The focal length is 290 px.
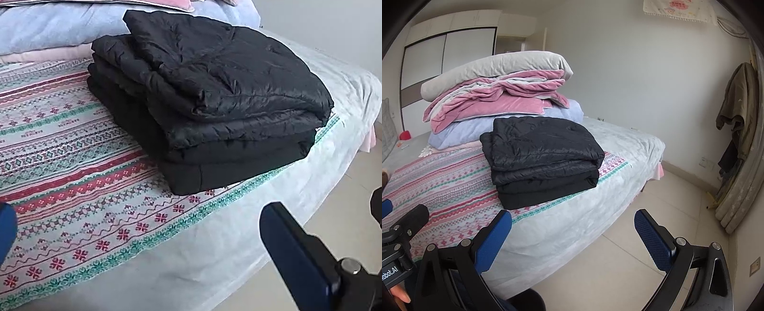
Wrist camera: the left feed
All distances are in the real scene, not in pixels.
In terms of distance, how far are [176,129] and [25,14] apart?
0.540m

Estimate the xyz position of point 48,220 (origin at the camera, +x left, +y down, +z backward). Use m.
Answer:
(0.163, 0.080, -0.309)

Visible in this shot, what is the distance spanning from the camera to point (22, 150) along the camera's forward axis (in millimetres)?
387

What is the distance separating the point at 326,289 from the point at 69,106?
0.516 metres

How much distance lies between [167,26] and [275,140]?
267mm

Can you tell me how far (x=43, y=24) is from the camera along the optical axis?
59.6cm

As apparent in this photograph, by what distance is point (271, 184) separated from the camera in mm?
472

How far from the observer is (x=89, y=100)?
0.527 metres

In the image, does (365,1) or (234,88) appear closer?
(234,88)

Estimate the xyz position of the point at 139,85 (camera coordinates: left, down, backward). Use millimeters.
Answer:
(69, -96, -388)

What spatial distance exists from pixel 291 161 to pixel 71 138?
37.0 cm

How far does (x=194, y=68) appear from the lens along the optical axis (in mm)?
371

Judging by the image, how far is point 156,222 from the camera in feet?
1.156

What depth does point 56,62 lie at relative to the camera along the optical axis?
0.651 metres

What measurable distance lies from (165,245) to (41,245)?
0.469 feet

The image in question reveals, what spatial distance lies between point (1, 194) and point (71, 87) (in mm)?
311

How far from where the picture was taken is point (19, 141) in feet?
1.317

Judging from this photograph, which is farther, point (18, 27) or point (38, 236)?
point (18, 27)

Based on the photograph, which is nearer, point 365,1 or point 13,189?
point 13,189

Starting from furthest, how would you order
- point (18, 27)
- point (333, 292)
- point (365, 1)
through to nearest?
point (365, 1) → point (18, 27) → point (333, 292)

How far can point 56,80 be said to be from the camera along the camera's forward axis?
57.2cm

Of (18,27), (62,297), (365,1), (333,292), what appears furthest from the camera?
(365,1)

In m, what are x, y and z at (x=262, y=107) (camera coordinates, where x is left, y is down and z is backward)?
(-0.091, -0.058, -0.359)
